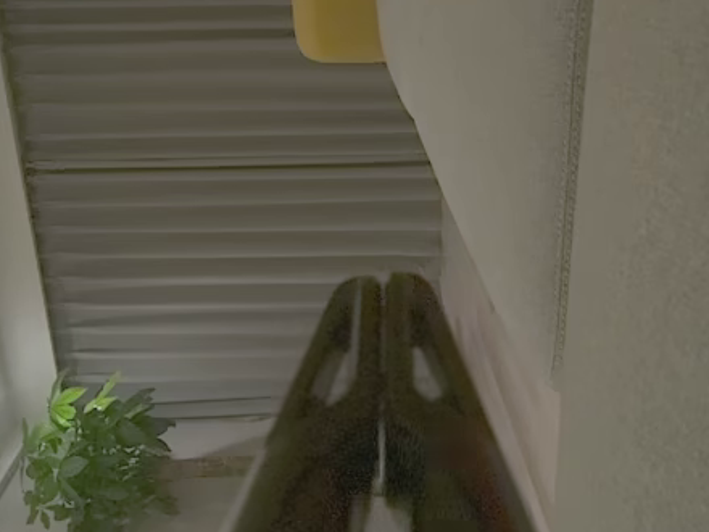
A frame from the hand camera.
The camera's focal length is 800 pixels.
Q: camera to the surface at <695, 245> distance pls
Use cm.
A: Roughly 25.9cm from the viewpoint.
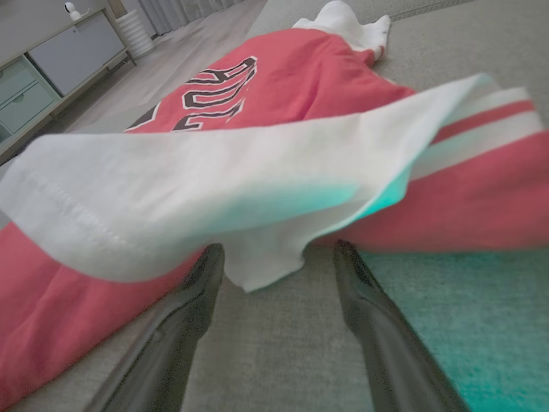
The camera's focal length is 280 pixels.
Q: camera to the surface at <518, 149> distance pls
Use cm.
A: Roughly 7.1cm from the viewpoint.
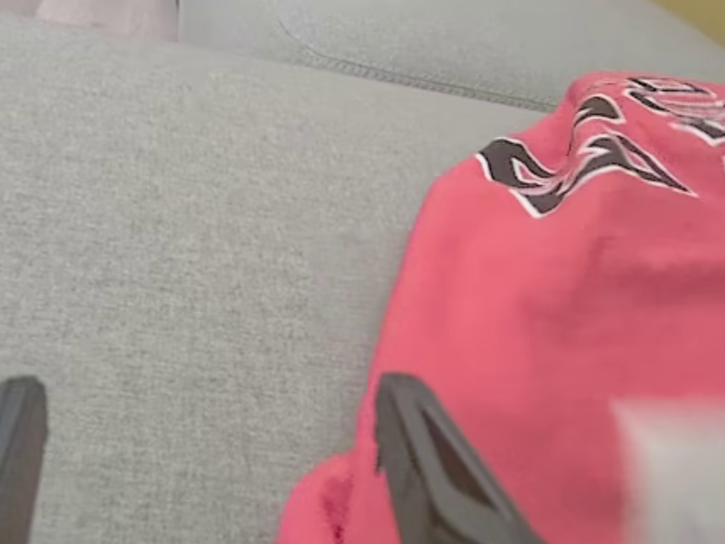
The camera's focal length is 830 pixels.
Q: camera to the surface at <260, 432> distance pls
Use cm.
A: Roughly 19.6cm from the viewpoint.
